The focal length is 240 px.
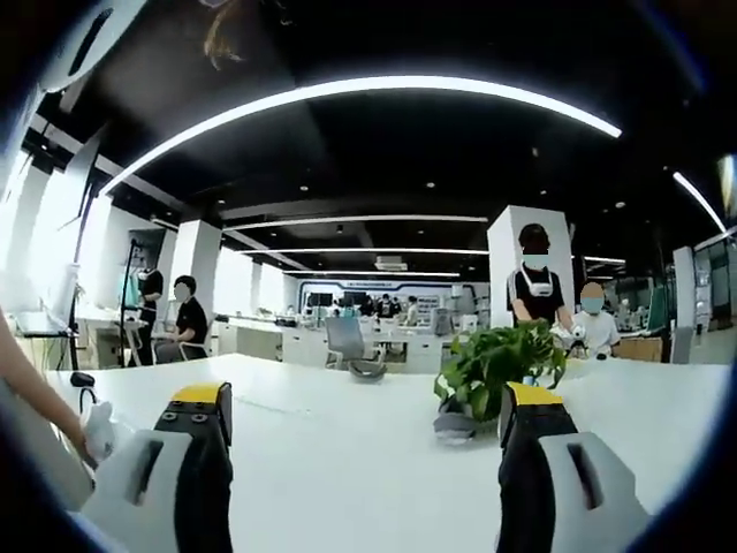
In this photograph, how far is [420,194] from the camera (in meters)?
3.744

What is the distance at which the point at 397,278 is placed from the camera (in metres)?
5.493

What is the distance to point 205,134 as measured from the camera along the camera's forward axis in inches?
99.13

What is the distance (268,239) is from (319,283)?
1.697 m

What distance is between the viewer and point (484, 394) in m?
0.476

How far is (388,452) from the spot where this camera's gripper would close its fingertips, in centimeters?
44.7

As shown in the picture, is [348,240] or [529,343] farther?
[348,240]

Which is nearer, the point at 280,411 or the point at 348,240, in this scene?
the point at 280,411

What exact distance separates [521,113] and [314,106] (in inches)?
99.32

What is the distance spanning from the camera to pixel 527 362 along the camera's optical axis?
488 mm

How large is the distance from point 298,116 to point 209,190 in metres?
2.385

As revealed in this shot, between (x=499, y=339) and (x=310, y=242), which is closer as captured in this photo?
(x=499, y=339)

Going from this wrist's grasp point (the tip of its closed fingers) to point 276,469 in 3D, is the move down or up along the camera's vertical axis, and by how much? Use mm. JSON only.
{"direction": "down", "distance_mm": 299}

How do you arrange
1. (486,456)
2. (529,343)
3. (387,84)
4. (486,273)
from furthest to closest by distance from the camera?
(486,273), (387,84), (529,343), (486,456)

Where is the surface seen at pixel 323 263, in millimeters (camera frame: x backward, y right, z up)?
(-5891, -1057, 340)

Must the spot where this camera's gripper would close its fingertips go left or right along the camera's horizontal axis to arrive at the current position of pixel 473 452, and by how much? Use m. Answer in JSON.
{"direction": "right", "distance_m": 0.227}

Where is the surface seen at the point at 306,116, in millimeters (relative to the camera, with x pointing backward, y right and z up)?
(-2511, -745, 2014)

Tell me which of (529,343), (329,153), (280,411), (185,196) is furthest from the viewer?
(185,196)

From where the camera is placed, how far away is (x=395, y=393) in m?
0.867

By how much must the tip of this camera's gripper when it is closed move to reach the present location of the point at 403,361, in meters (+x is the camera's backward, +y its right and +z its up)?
(-2.792, 0.461, -1.006)

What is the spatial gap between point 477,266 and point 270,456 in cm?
580.9

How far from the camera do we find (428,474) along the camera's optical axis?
1.118ft

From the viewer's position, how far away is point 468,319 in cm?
298.7

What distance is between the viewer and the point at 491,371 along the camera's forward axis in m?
0.488

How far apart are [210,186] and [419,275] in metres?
4.768

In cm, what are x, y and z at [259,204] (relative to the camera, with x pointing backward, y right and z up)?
(-408.8, -198.5, 135.5)

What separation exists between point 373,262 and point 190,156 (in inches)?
179.30
